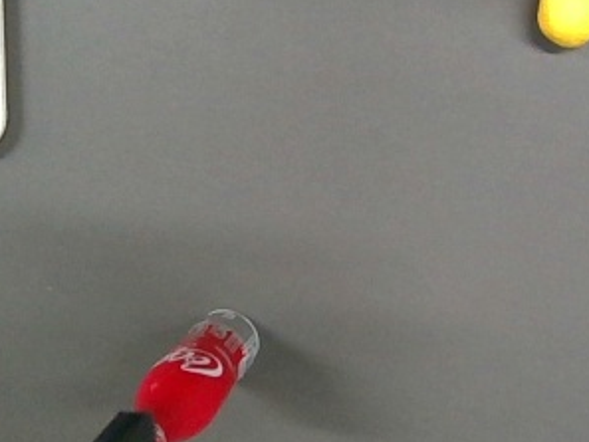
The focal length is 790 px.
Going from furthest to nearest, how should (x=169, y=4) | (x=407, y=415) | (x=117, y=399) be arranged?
(x=117, y=399), (x=407, y=415), (x=169, y=4)

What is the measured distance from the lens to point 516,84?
0.545m

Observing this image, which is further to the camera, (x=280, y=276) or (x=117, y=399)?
(x=117, y=399)

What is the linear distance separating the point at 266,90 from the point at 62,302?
0.741ft

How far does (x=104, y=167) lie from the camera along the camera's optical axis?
0.609 metres

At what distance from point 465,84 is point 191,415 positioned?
28.9 centimetres

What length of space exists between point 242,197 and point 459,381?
0.713 feet

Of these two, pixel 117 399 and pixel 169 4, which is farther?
pixel 117 399

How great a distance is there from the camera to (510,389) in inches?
23.67

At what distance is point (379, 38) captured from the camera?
554 millimetres

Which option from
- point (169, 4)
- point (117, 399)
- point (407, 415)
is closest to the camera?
point (169, 4)

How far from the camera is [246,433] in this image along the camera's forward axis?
2.109 ft

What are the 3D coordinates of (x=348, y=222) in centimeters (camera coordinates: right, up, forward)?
(4.0, -0.1, 59.0)

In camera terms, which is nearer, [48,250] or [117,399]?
[48,250]

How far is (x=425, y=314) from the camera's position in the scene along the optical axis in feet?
1.957

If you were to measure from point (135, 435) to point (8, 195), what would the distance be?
20.47 inches

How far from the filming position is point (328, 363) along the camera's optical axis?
0.618 m

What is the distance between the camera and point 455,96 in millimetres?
555

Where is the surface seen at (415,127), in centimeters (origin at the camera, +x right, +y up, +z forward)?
(8.7, 6.8, 56.5)

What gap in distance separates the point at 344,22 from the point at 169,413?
0.284 m

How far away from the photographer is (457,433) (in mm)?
617

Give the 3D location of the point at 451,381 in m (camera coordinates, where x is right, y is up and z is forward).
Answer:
(0.121, -0.124, 0.606)

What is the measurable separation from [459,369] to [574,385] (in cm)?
9.0
